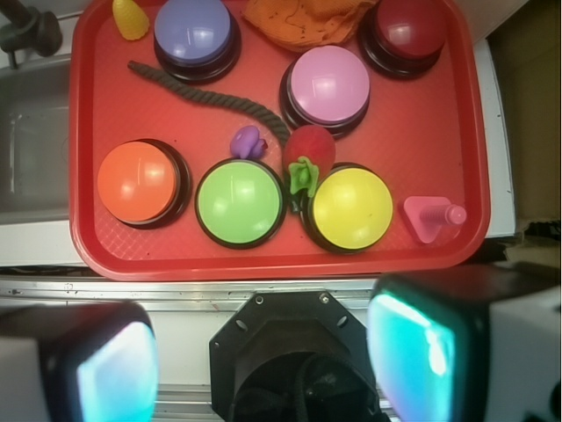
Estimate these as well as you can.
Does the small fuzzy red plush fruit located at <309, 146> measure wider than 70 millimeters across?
No
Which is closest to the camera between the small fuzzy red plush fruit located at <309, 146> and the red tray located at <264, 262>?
Going with the small fuzzy red plush fruit.
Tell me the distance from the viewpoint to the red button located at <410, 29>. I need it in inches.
10.0 inches, roughly.
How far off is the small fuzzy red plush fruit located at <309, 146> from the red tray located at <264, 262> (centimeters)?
Estimated: 11.6 centimeters.
